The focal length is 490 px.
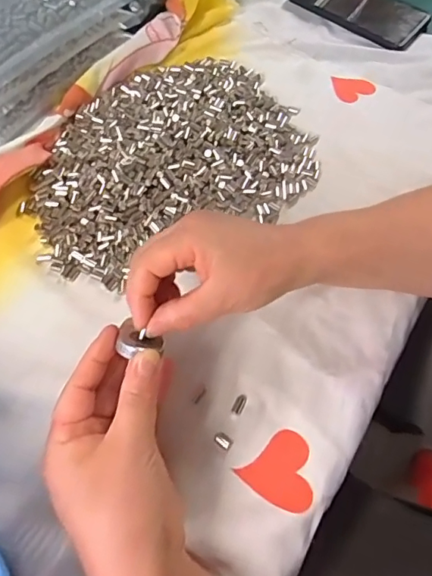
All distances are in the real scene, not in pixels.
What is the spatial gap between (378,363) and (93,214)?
25.4 cm

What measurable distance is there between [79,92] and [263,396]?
13.14 inches

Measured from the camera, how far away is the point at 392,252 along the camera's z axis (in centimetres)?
33.0

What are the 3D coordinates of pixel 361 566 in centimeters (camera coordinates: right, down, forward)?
(11.7, 21.3, 44.7)

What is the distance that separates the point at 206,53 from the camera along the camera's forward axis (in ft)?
1.692

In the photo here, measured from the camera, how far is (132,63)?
48.8cm

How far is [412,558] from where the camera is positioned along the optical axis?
1.473 feet

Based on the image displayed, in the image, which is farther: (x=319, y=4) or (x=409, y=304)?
(x=319, y=4)

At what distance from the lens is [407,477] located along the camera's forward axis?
3.122 ft

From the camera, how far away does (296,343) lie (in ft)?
1.211

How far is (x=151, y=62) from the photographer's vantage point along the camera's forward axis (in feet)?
1.627

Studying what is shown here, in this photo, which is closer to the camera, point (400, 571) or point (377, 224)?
point (377, 224)

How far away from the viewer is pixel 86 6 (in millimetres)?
433

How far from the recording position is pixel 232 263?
30.0 cm

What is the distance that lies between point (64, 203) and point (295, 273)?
0.228 metres

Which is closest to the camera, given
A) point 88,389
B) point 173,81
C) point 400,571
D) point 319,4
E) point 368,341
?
point 88,389

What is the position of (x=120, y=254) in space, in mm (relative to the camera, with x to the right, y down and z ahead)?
(-78, -31, 412)

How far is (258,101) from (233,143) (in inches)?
2.78

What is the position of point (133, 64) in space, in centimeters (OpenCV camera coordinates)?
(-8.9, -23.7, 48.9)

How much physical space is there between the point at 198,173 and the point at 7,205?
174 millimetres

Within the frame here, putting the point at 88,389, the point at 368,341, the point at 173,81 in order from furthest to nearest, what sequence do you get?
the point at 173,81 > the point at 368,341 > the point at 88,389

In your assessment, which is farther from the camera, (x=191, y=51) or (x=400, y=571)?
(x=191, y=51)

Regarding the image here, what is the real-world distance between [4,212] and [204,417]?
25.0 cm
